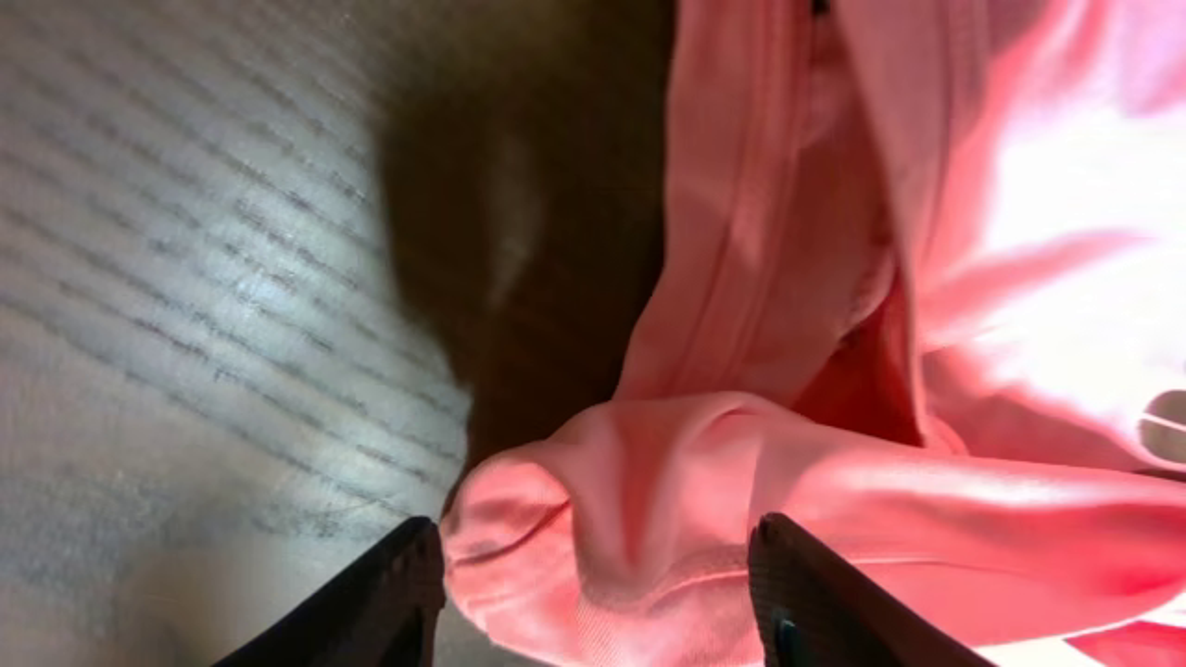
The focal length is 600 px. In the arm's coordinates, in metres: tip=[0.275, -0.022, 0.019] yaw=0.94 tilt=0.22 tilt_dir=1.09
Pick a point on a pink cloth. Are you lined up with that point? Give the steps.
Pink cloth: at (908, 345)
Spot straight below the gripper: (578, 501)
Offset right in the image: about 0.066 m
Offset up in the image: about 0.021 m
Image right, in the arm's axes = (cos(yaw), sin(yaw)) = (cos(0.94), sin(0.94)) = (0.590, 0.808)
Image up, in the arm's axes = (-sin(yaw), cos(yaw)) = (-0.808, 0.590)
Move = offset right * image right + offset up * image up = 0.066 * (0.590, 0.808) + 0.021 * (-0.808, 0.590) = (0.022, 0.066) m
Target = tip + move = (0.275, -0.022) + (0.022, 0.066) = (0.297, 0.044) m
Distance to move = sqrt(0.022^2 + 0.066^2) = 0.070 m
Lined up (within 0.02 m)? 0.070 >= 0.02, so no
